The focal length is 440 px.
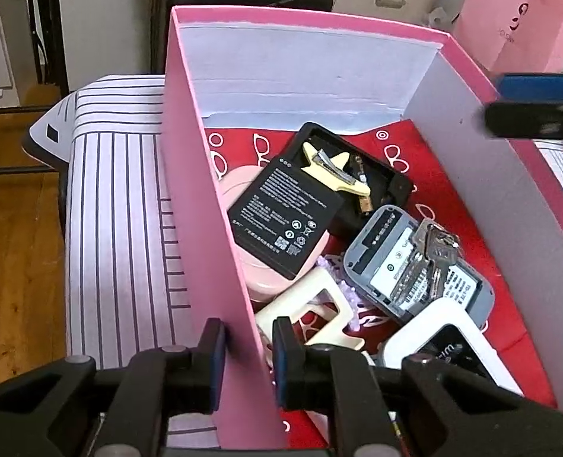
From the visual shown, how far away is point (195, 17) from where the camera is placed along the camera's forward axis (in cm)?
23.6

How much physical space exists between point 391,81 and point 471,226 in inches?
4.95

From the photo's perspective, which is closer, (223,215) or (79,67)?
(223,215)

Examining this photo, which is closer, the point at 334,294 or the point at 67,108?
the point at 334,294

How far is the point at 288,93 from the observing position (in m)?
0.306

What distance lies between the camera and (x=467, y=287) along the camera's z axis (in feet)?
0.858

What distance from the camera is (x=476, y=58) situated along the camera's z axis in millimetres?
993

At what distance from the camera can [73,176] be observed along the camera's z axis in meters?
0.278

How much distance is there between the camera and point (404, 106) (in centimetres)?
35.6

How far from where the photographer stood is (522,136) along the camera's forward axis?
19.3 centimetres

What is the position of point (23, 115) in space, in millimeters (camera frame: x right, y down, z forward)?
(-741, -329, 1099)

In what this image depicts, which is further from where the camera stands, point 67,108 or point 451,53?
point 67,108

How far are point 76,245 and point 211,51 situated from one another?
0.484ft

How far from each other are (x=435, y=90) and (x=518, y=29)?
77.5 centimetres

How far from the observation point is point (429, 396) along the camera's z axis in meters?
0.079

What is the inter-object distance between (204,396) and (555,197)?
23.9cm

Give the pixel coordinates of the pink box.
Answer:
(200, 191)

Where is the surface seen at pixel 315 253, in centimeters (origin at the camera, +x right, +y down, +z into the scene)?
(2.0, 1.4, 25.2)
